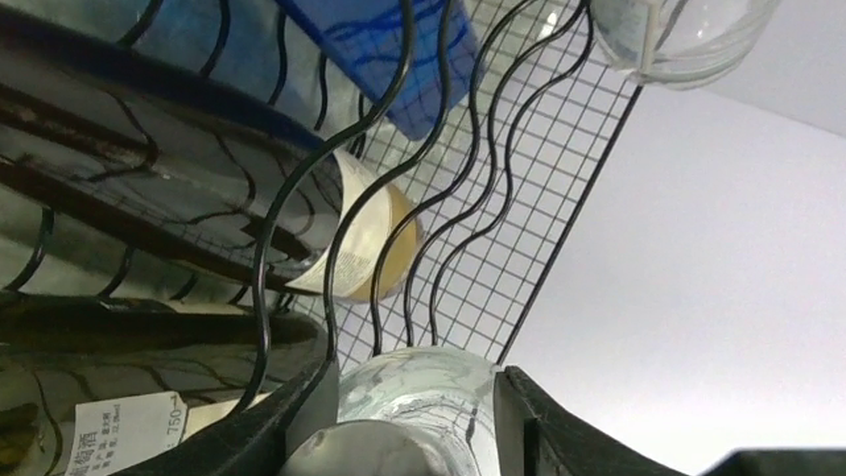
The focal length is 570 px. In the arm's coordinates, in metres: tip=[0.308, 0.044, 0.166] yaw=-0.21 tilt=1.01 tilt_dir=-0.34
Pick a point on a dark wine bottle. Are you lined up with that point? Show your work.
Dark wine bottle: at (37, 390)
Spot straight below the gripper: (140, 214)
Offset right in the image ≈ -0.057 m
Offset up in the image ≈ -0.011 m
Image right, in the arm's axes = (cos(yaw), sin(yaw)) = (cos(-0.21), sin(-0.21)) = (0.978, -0.208)
Image up, in the arm's axes = (-sin(yaw), cos(yaw)) = (0.208, 0.978)
Move = offset right × image right + offset up × image up = -0.057 × (0.978, -0.208) + (-0.011) × (0.208, 0.978) = (-0.058, 0.001) m
Goal = tip + move = (0.308, 0.044) + (-0.058, 0.001) = (0.250, 0.045) m
Length of the move = √((-0.058)² + 0.001²) = 0.058 m
Lined up (within 0.02 m)? 0.058 ≥ 0.02, so no
